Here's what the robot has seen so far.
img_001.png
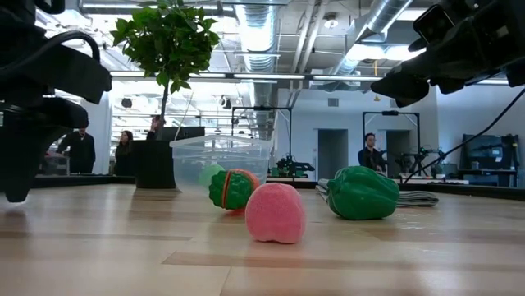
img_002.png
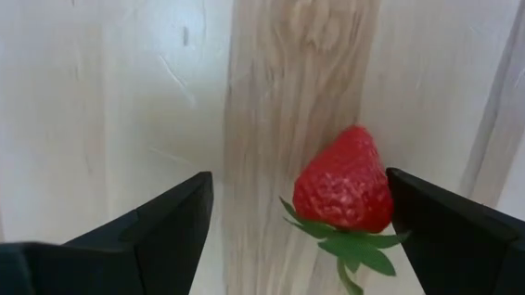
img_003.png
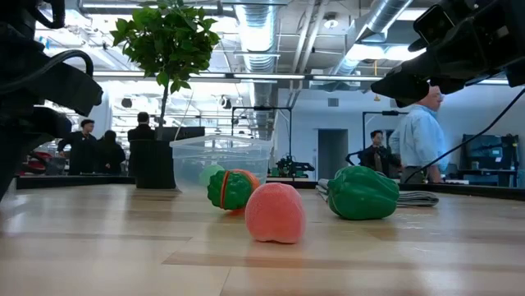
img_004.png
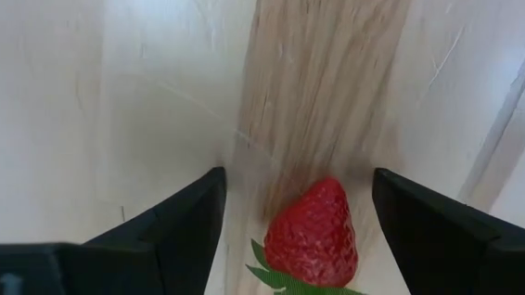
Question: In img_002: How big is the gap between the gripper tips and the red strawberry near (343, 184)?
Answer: 0.024 metres

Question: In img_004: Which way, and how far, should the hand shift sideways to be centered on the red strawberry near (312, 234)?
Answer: 0.005 metres right

